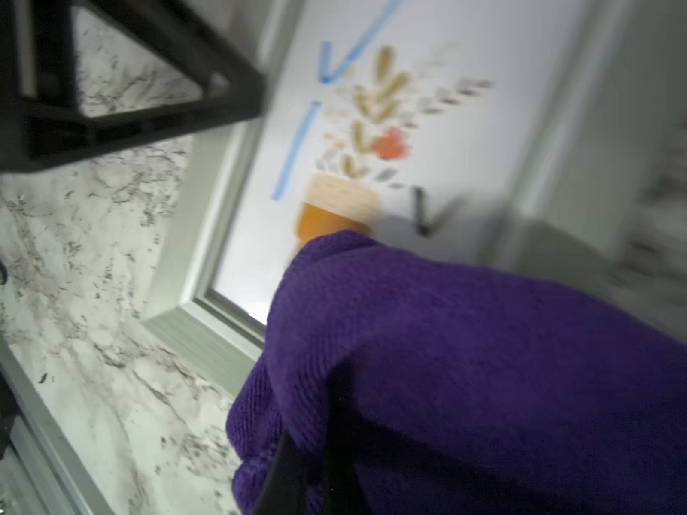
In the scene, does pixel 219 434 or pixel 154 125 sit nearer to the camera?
pixel 154 125

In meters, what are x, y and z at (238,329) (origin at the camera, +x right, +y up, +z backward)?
(-0.048, -0.030, -0.126)

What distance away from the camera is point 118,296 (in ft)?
0.508

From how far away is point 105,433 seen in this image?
0.159m

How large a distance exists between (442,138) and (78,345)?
0.757 ft

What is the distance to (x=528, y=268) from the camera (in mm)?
92

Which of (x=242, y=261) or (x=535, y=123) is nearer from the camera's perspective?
(x=535, y=123)

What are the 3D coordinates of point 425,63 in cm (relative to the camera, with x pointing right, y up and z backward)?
(2.7, 6.2, -10.1)

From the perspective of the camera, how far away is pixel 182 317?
136 millimetres

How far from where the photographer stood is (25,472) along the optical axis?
0.187m

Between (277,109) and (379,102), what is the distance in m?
0.043

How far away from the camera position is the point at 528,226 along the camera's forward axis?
9.2 centimetres

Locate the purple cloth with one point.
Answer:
(491, 356)

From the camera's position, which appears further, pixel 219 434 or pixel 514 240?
pixel 219 434

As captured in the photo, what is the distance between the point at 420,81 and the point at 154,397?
0.184 metres

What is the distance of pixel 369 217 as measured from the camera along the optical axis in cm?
10.7

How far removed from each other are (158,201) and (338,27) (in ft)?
0.380

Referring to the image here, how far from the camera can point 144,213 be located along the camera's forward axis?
0.147 meters
